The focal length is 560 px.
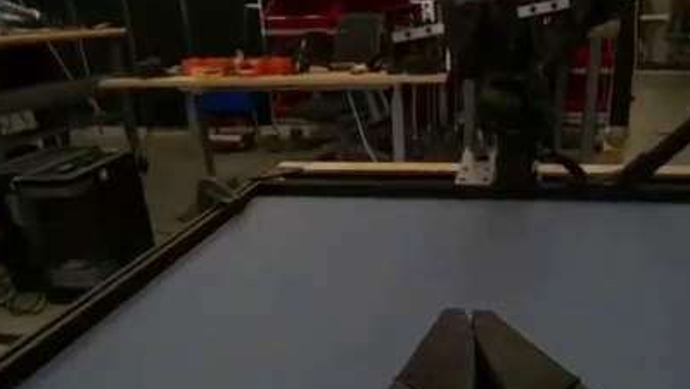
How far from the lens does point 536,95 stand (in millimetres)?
674

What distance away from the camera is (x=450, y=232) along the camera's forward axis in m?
0.643

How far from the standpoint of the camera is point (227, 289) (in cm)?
55.9

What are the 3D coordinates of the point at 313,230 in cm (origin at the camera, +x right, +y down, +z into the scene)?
(-3.5, 4.5, 68.7)

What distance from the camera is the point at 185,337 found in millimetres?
478

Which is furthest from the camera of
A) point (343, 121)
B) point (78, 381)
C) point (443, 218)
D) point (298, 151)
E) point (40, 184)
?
point (298, 151)

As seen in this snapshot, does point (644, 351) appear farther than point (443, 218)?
No

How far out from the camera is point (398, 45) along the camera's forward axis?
57.8 cm

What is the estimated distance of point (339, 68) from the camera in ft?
10.439

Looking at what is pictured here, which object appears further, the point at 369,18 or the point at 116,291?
the point at 369,18

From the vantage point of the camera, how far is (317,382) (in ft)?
1.309

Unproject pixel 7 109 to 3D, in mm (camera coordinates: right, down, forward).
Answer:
(-1939, -480, 3615)

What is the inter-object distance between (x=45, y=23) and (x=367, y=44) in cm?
222.4

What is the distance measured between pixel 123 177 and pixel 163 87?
2.354 ft

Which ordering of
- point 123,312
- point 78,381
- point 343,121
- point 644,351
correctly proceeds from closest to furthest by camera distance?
point 644,351 < point 78,381 < point 123,312 < point 343,121

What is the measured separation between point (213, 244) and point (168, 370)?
0.814 ft

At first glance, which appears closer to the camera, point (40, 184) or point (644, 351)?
point (644, 351)

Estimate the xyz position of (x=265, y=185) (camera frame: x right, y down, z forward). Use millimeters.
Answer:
(-111, -11, 838)

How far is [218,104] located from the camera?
4734 mm

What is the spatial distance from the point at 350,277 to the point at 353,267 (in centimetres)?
2.3

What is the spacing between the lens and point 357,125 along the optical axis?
3672 millimetres

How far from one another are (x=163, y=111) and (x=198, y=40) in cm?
98.9

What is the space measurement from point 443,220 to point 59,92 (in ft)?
12.253
